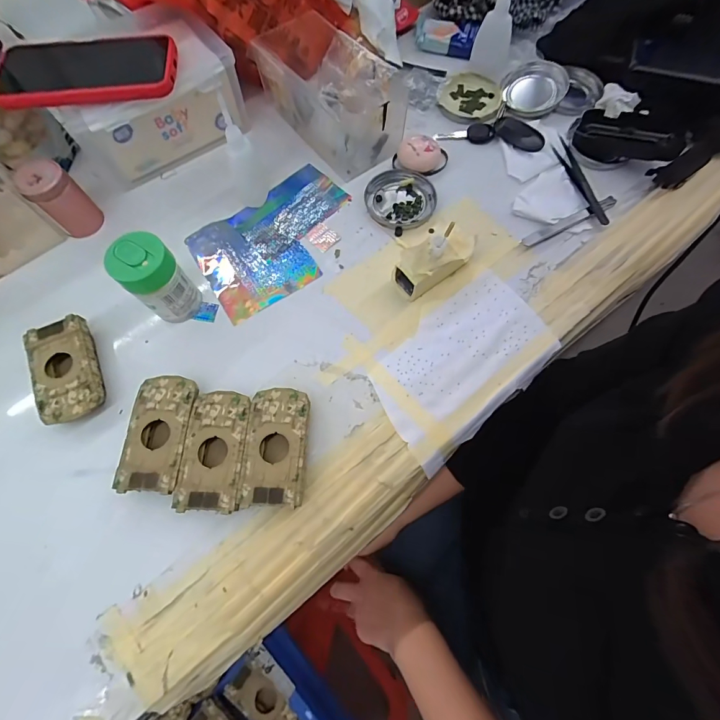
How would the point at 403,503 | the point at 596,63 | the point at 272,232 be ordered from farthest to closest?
the point at 596,63 → the point at 272,232 → the point at 403,503

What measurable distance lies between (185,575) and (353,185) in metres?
0.420

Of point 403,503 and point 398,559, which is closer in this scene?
point 403,503

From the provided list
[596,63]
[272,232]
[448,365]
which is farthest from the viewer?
[596,63]

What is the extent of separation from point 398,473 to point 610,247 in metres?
0.327

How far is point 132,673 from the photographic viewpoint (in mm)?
274

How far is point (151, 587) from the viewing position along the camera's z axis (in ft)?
0.959

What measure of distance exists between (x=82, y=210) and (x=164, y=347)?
18.4cm

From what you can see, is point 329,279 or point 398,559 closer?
point 329,279

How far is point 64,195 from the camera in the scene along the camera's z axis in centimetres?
37.5

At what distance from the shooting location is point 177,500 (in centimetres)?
29.0

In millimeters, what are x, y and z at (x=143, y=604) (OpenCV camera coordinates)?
(-170, 192, 288)

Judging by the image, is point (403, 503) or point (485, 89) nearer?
point (403, 503)

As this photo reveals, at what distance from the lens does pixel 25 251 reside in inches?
15.46

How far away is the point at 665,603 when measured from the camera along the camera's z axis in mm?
148

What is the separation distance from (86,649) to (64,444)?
6.48 inches

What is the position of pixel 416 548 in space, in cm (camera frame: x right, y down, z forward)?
(7.1, 23.5, 45.8)

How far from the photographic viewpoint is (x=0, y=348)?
36.1 cm

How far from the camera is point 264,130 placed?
452 mm

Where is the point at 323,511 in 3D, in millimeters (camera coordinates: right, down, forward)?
(-30, 125, 303)

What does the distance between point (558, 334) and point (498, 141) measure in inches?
10.08

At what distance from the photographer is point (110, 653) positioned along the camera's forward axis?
279mm

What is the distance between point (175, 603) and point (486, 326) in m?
0.360
